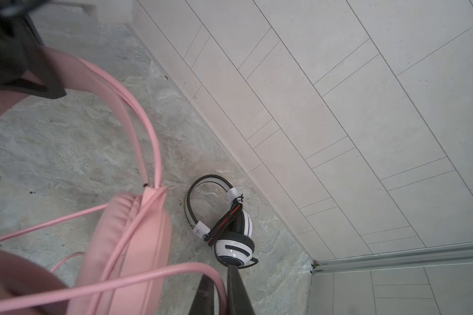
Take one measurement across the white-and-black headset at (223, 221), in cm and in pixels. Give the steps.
Real size ~ 14.2 cm
Opposite edges: (194, 233), (247, 213)
Size in pixels = sqrt((247 - 194)**2 + (233 - 213)**2) = 57 px
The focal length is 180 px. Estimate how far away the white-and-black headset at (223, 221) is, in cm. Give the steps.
Distance = focal length * real size / size in pixels = 180 * 14.2 / 57 = 44.8 cm
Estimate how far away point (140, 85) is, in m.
0.56
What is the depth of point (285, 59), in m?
0.49
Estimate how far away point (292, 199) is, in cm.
68.6
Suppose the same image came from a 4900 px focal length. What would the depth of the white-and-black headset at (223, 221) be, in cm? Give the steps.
Distance = focal length * real size / size in pixels = 4900 * 14.2 / 57 = 1220.7 cm
